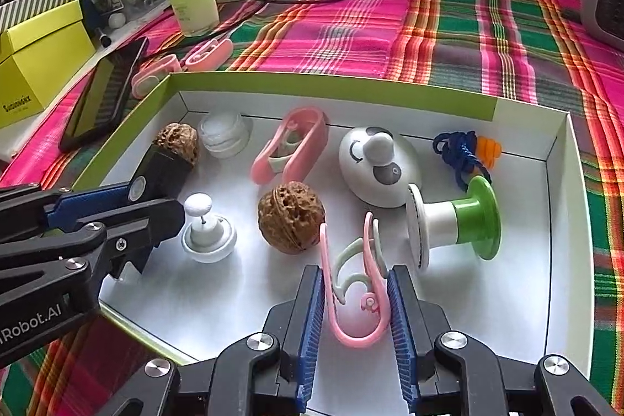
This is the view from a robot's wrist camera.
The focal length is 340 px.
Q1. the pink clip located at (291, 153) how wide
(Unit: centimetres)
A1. 2.5 centimetres

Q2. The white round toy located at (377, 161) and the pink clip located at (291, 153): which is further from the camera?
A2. the pink clip

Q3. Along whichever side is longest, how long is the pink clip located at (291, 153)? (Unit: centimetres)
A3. 4.2 centimetres

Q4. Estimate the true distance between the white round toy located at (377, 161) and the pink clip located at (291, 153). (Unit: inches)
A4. 1.9 inches

